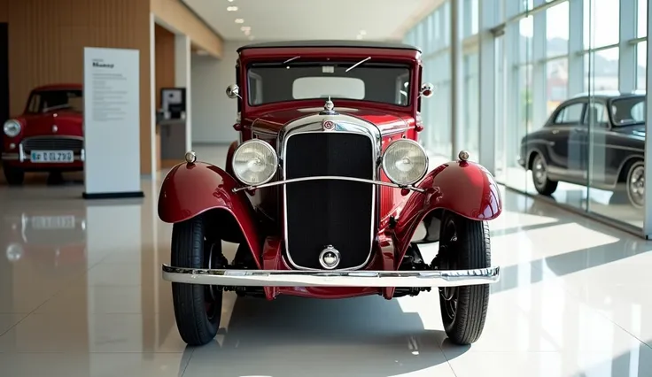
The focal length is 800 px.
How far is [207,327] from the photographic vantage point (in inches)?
144

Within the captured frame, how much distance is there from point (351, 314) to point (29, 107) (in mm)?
8874

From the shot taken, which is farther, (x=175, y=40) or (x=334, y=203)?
(x=175, y=40)

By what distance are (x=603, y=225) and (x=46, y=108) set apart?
808 centimetres

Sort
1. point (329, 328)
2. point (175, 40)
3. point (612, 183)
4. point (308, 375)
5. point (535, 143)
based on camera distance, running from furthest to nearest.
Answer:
point (175, 40) > point (535, 143) > point (612, 183) > point (329, 328) > point (308, 375)

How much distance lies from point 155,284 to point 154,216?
338 centimetres

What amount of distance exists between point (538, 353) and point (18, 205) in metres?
7.16

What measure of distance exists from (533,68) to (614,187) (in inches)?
125

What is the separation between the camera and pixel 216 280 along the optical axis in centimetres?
332

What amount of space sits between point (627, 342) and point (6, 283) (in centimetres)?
365

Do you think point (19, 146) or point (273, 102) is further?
point (19, 146)

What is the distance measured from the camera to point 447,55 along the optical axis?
19.2m

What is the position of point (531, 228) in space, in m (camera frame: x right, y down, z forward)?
(1.90, 0.37, 7.35)

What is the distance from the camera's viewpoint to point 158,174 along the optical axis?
13.8m

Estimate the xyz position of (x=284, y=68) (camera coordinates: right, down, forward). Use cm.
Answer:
(-24, -69, 460)

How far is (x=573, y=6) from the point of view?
28.6ft

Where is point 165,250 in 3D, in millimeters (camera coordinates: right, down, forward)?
(-1269, 486, 6297)

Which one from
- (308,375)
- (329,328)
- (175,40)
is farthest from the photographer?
(175,40)

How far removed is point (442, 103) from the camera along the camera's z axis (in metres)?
20.1

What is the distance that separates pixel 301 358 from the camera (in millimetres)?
3498

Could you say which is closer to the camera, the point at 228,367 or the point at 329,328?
the point at 228,367

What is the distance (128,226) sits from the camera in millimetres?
7523

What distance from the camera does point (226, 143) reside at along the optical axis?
26.7 metres
